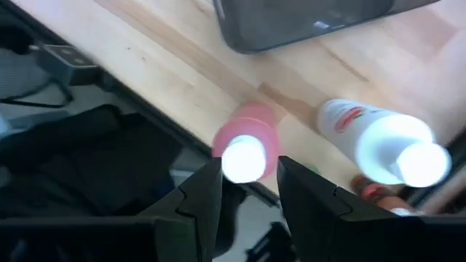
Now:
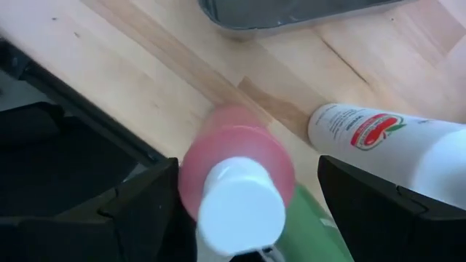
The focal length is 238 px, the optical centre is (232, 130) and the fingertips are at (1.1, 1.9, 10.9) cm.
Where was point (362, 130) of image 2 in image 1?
[341, 119]
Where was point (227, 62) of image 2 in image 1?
[249, 71]
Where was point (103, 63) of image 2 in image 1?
[160, 77]
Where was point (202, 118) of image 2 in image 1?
[231, 113]
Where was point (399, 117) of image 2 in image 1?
[364, 109]
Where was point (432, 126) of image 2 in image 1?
[376, 114]
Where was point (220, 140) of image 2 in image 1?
[235, 128]
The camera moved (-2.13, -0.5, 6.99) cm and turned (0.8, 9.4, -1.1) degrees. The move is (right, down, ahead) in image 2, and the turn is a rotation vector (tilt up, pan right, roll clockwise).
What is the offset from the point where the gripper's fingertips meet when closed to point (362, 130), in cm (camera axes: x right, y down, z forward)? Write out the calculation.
Match in image 1: (341, 119)
Lens distortion: small
Corrected for the turn = (341, 119) rotated by (-0.8, -9.4, 1.1) degrees = (297, 124)
Parallax in x = 297 - 362 = -65 px
Pixels from centre = 297 - 232 = 65 px
Depth = (focal length * move right - pixels from centre * move ahead) / parallax = (238 * (-2.13) - 65 * 6.99) / (-65) = (-506.94 - 454.35) / (-65) = -961.29 / (-65) = 14.8 cm
Right of the camera = (x - centre x) * depth / focal length = (362 - 232) * 14.8 / 238 = 8.1 cm
Down from the camera = (y - centre y) * depth / focal length = (130 - 130) * 14.8 / 238 = 0.0 cm
Offset = (right, down, depth) - fingertips = (8.1, 0.0, 14.8) - (1.1, 1.9, 10.9) = (7.0, -1.9, 3.9) cm
Between the fingers? no
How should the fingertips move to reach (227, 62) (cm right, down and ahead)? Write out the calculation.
Match in image 1: (249, 71)
Lens distortion: small
Corrected for the turn = (249, 71) rotated by (-0.8, -9.4, 1.1) degrees = (211, 74)
Parallax in x = 211 - 227 = -16 px
Pixels from centre = 211 - 232 = -21 px
Depth = (focal length * move right - pixels from centre * move ahead) / parallax = (238 * (-2.13) - (-21) * 6.99) / (-16) = (-506.94 - (-146.79)) / (-16) = -360.15 / (-16) = 22.5 cm
Right of the camera = (x - centre x) * depth / focal length = (227 - 232) * 22.5 / 238 = -0.5 cm
Down from the camera = (y - centre y) * depth / focal length = (62 - 130) * 22.5 / 238 = -6.4 cm
Offset = (right, down, depth) - fingertips = (-0.5, -6.4, 22.5) - (1.1, 1.9, 10.9) = (-1.6, -8.3, 11.6) cm
Between the fingers? no
